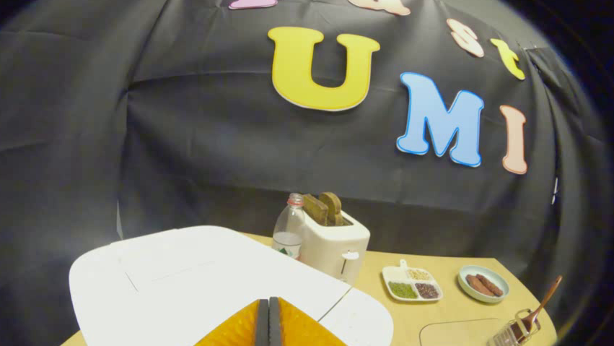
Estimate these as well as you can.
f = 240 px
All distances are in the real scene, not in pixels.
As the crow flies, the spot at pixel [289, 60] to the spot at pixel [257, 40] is 15.4cm.
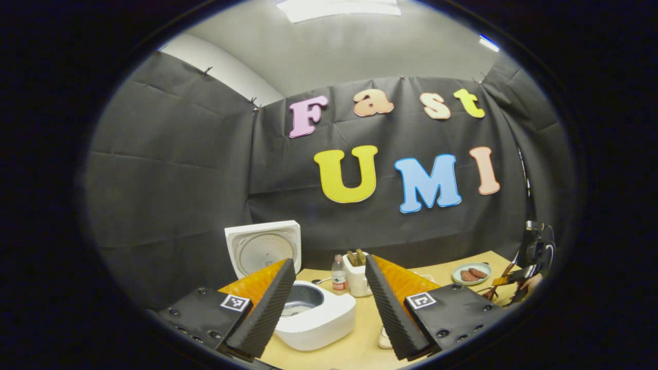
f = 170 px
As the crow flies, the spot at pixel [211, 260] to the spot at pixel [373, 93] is 160.7cm.
